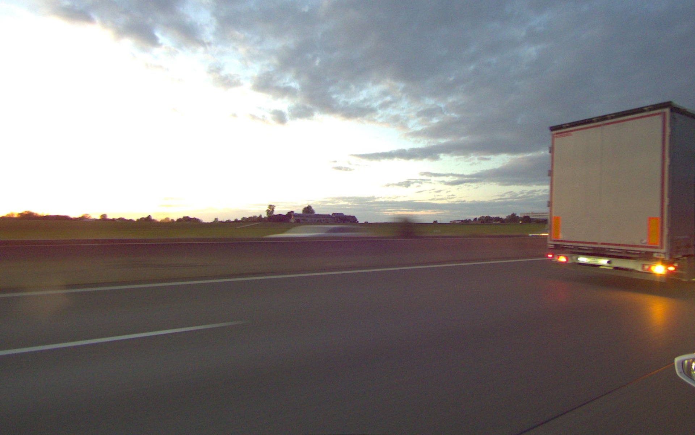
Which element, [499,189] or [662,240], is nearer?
[662,240]

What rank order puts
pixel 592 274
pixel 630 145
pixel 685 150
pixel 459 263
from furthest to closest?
pixel 459 263
pixel 592 274
pixel 685 150
pixel 630 145

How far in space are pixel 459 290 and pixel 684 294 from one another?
491 centimetres

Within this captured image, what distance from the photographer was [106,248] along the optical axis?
796 cm

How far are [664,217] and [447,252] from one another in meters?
6.59

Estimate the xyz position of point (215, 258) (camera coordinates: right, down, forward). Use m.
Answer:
(-3.43, 0.94, 9.13)

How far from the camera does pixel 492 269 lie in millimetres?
11050

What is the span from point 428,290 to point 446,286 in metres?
0.85

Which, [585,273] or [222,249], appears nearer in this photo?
[222,249]

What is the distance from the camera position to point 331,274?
9.52 m

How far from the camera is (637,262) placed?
23.2 feet

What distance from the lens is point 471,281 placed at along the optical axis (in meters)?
8.78

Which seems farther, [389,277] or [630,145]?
[389,277]

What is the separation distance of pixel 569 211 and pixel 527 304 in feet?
8.44

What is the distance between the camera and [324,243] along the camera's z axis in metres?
10.7

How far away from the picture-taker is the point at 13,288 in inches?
275

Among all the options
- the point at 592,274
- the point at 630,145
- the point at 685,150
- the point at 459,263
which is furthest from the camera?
the point at 459,263

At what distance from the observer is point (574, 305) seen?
6.45 meters

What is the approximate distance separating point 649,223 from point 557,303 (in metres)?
2.61

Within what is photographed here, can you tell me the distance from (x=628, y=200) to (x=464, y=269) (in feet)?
15.8

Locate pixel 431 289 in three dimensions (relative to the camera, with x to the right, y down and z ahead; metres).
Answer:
(1.75, 1.44, 7.68)

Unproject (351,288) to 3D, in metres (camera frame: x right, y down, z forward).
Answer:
(0.03, 1.42, 7.74)

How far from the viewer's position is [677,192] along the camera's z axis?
7.81 metres
